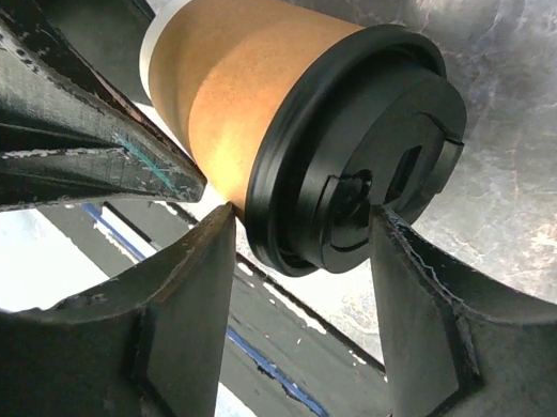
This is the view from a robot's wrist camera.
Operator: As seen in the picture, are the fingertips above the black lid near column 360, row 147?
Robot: no
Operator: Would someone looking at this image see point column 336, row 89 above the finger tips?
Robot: yes
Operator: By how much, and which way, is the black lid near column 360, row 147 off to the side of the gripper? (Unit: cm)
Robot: 1.5 right
